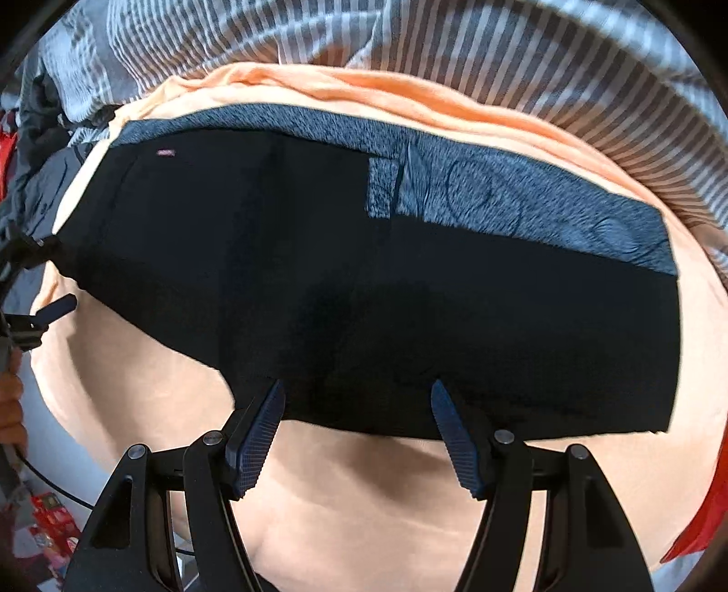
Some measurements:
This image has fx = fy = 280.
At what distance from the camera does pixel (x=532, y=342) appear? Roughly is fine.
~132 mm

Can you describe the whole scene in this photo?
A dark item that looks like a garment, with a blue-grey textured band along its top edge, is spread out on a peach-coloured cloth. Striped fabric lies bunched up behind it, and two black gripper fingers with bluish pads reach in from the bottom. Part of another gripper-like device and someone's fingers show at the left edge.

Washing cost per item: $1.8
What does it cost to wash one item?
It costs $1.8 to wash one item.

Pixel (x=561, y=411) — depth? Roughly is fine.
~123 mm

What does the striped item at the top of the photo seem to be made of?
Woven fabric

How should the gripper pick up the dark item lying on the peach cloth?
Pinch one edge of it gently and lift slowly so the cloth underneath isn't pulled along.

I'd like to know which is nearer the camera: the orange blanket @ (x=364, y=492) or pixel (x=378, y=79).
The orange blanket @ (x=364, y=492)

